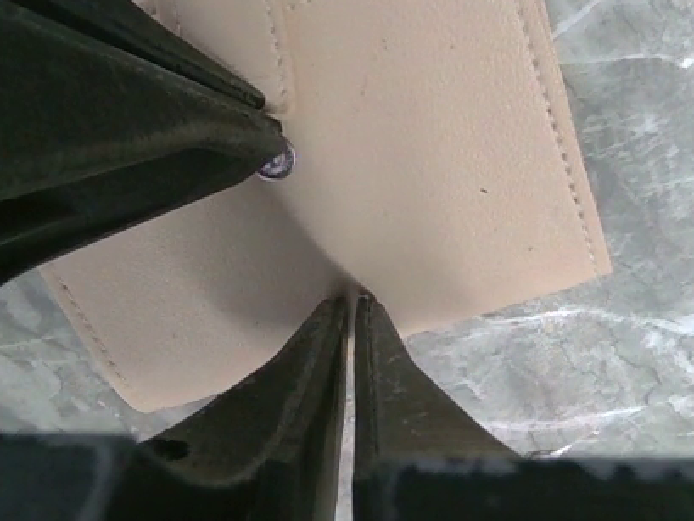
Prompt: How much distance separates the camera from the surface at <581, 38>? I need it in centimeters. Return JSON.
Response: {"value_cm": 13.8}

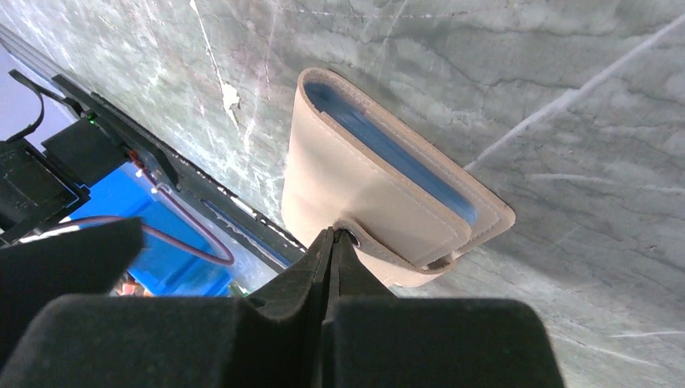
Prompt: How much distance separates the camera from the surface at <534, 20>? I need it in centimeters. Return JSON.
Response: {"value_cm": 6.9}

